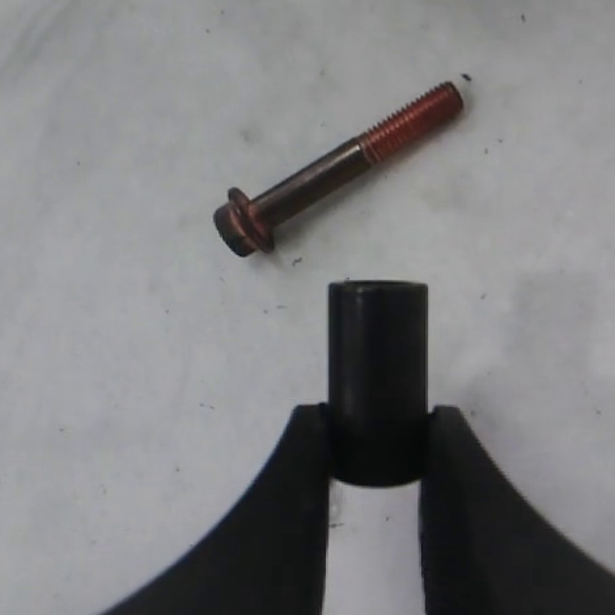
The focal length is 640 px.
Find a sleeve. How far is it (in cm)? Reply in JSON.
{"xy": [380, 343], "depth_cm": 11.3}
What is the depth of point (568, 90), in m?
0.170
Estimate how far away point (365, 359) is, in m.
0.113
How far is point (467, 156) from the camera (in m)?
0.175
